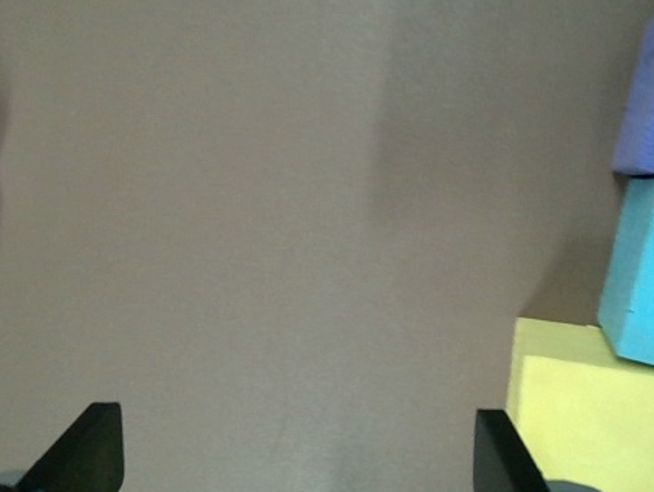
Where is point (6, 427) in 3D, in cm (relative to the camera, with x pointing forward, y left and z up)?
(32.5, 17.0, -9.6)

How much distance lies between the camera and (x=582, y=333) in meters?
0.231

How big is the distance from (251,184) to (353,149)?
0.050 m

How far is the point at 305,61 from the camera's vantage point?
26.1cm

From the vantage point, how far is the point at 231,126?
274 millimetres

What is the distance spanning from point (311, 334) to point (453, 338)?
0.063 m

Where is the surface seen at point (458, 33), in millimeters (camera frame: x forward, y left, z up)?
(243, -55, 89)

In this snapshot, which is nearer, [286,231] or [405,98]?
[405,98]

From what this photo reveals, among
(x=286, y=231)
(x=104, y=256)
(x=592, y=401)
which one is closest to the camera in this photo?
(x=592, y=401)

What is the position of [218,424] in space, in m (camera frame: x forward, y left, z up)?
(0.292, 0.052, -0.085)

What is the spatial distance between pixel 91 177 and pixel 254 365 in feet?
0.401

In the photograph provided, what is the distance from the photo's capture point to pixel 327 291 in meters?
0.271

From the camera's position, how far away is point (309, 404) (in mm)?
279

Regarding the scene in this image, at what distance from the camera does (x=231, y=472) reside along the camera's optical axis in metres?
0.293

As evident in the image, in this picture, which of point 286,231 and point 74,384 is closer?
point 286,231

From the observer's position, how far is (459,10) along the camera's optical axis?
0.242m

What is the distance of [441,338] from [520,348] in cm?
4.5

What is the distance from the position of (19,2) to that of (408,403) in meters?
0.272

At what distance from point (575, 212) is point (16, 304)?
27.7 centimetres

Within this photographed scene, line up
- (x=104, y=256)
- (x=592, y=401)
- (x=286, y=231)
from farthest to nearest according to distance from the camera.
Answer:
(x=104, y=256)
(x=286, y=231)
(x=592, y=401)

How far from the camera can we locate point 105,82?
0.945ft

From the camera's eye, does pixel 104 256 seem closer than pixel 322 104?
No

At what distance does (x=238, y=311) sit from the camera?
0.283 m
